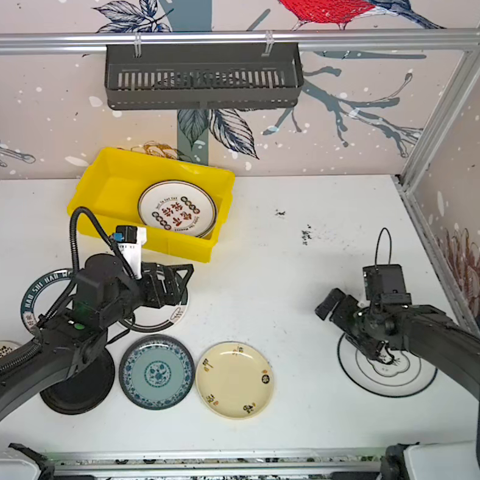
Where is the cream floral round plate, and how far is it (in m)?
(235, 378), 0.875 m
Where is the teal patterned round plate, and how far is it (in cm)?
(157, 372), 89.0 cm
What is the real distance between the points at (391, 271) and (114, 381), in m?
0.551
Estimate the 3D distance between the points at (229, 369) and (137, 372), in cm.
18.6
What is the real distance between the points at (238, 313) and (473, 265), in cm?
55.3
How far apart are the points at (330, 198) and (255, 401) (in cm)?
61.6
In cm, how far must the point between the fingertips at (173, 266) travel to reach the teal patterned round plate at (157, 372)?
22.5
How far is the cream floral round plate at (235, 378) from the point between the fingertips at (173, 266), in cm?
25.7
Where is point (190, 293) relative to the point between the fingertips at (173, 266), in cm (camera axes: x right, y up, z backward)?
3.7, -7.9, -15.9
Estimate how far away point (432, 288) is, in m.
1.048
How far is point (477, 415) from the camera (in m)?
0.477
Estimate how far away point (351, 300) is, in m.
0.851
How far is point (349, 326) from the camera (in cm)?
82.6
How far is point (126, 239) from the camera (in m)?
0.751
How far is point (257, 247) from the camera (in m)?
1.107
